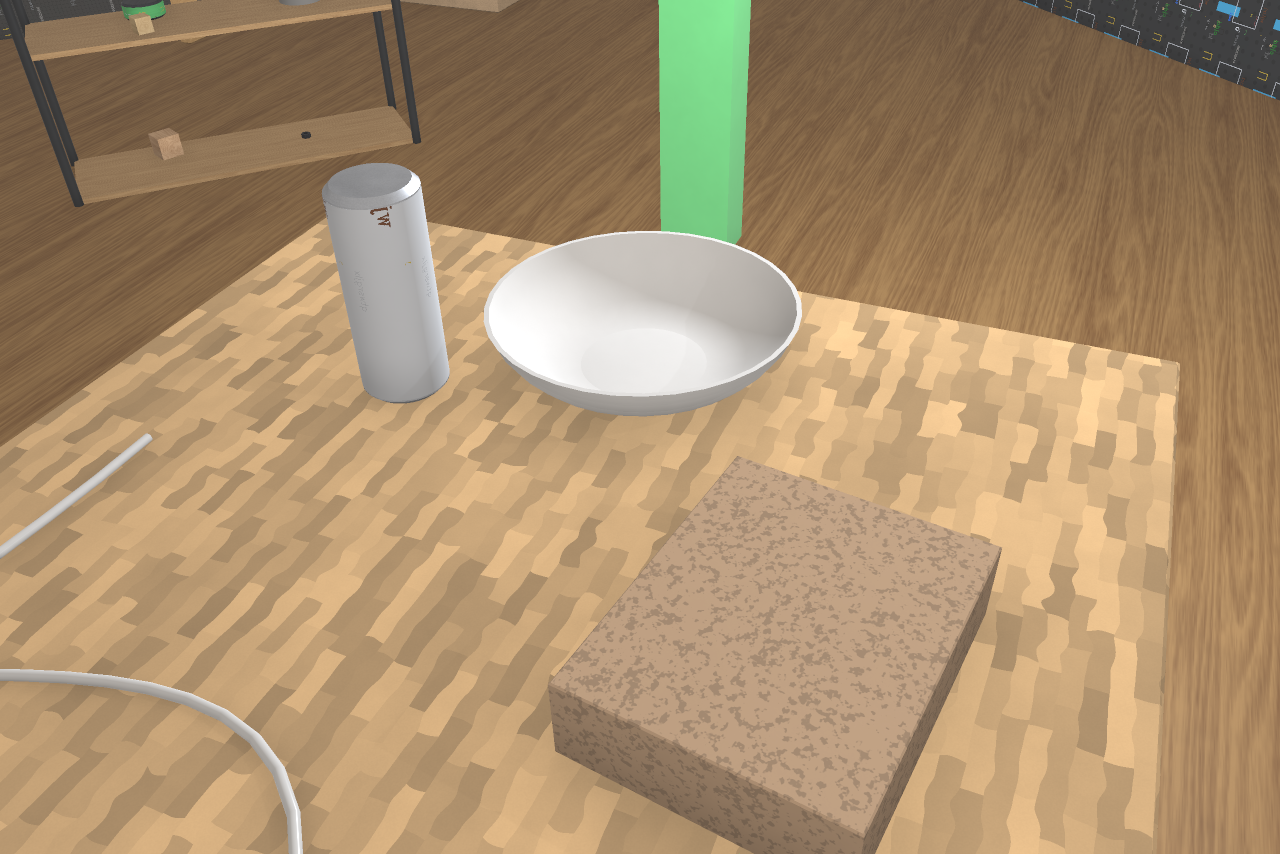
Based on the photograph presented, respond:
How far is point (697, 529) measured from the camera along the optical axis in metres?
0.490

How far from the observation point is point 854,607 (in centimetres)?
45.0

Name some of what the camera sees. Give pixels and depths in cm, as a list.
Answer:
- can (388,280): 59.4 cm
- box (778,663): 42.7 cm

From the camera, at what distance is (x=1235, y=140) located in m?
2.482

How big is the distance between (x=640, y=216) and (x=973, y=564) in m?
1.840

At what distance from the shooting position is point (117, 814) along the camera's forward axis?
43.0cm

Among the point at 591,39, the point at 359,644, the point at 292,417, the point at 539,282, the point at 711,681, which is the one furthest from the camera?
the point at 591,39

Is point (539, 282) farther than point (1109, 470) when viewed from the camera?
Yes

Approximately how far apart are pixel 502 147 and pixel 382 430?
202.6 centimetres

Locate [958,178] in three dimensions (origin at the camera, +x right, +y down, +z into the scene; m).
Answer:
(0.695, -0.542, 2.350)

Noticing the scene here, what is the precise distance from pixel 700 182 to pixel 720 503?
1589 mm

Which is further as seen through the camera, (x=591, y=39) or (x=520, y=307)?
(x=591, y=39)

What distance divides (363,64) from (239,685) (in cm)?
284.3

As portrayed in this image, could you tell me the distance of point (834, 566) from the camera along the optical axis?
18.48 inches

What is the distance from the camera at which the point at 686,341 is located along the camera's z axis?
0.689 meters

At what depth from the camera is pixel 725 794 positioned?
398 mm

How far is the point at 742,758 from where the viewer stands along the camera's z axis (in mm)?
392

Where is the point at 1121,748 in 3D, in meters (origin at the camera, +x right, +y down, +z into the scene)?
(0.199, 0.133, 0.445)
